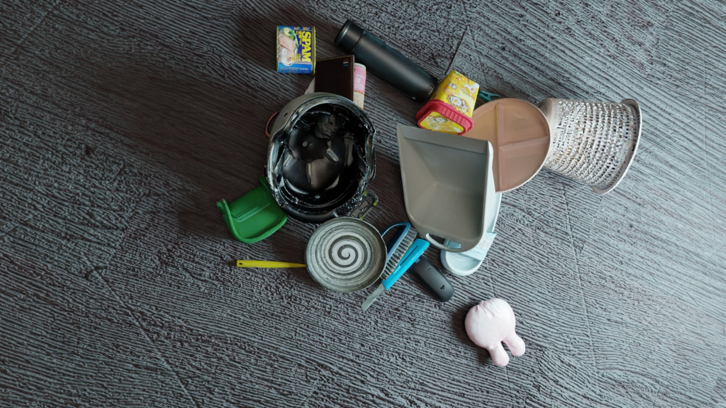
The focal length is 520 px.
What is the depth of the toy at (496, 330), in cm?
121.8
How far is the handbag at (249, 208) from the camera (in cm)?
110.3
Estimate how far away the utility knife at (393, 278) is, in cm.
118.5
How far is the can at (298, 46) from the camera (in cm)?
114.1
